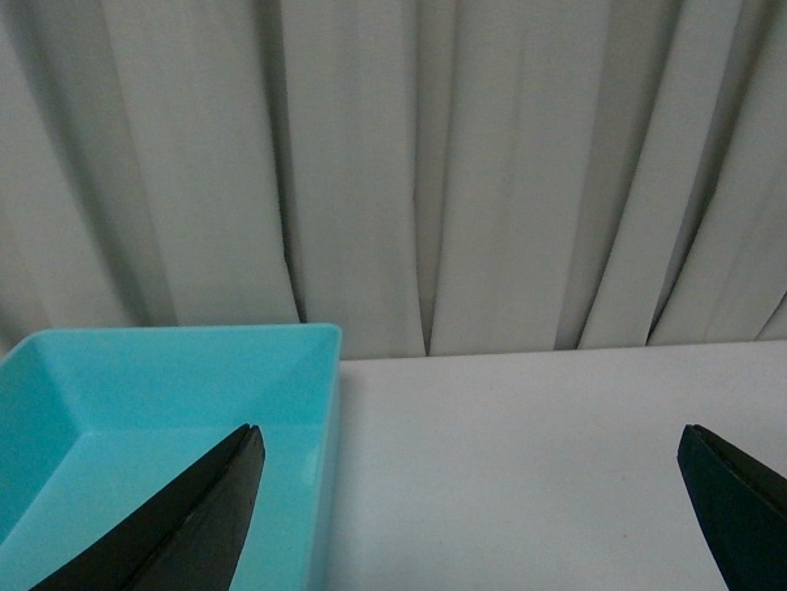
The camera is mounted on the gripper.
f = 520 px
From the viewpoint of this photo, the turquoise plastic tray at pixel (108, 410) is four hundred forty-three millimetres away.
Aligning the TCP with the turquoise plastic tray at pixel (108, 410) requires a shift to the left.
